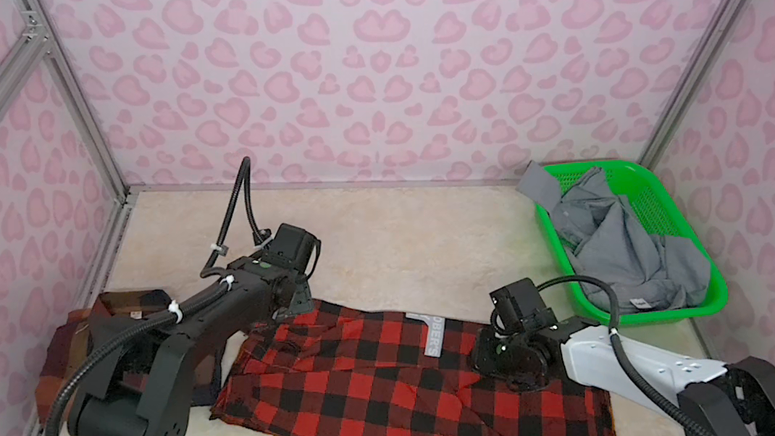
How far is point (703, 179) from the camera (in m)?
1.054
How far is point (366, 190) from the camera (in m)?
1.221
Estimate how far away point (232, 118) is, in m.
1.125
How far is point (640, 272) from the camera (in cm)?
103.2
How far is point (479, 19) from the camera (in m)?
0.974
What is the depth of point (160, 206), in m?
1.197
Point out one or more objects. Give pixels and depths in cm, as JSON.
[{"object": "green plastic basket", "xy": [629, 180], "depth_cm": 113.4}, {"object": "grey shirt", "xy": [623, 266], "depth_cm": 103.8}]
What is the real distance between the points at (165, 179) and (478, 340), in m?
0.799
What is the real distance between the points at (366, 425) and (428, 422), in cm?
9.9
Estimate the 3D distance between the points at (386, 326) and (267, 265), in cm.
33.8
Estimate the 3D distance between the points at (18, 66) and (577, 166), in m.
1.045
